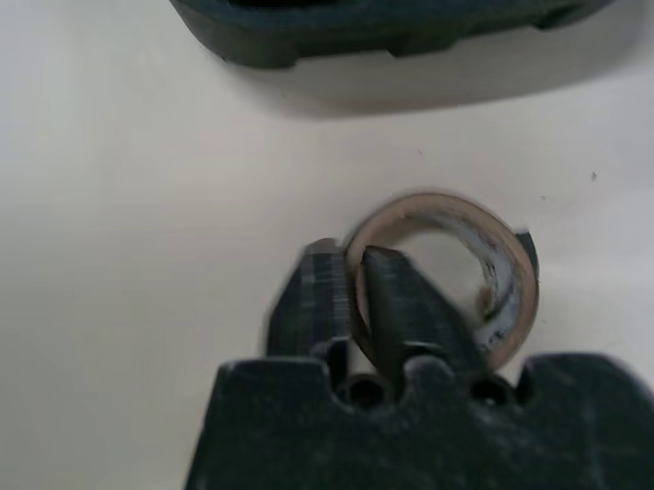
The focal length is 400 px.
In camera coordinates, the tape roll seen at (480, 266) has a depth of 11.0 cm.
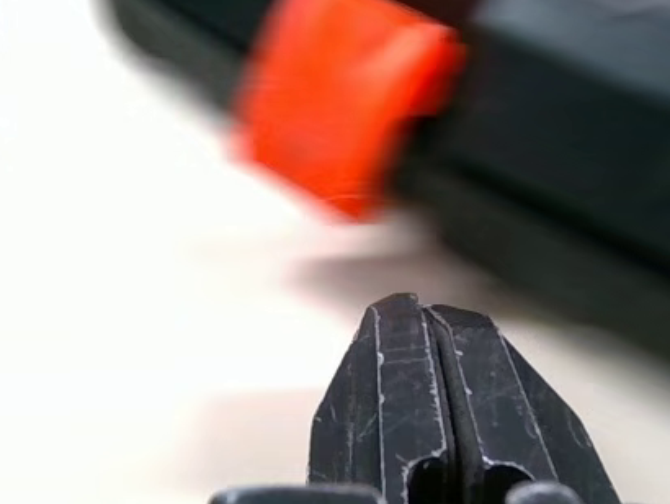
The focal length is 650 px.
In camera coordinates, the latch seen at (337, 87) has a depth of 11.8 cm.
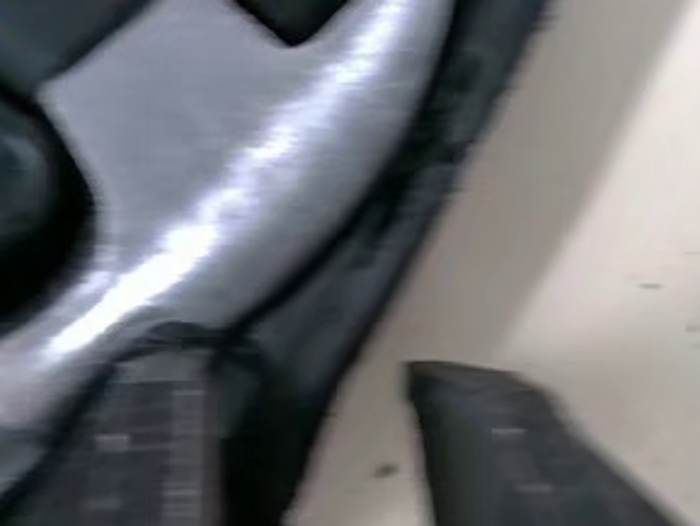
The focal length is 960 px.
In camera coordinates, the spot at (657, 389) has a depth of 12.5 cm.
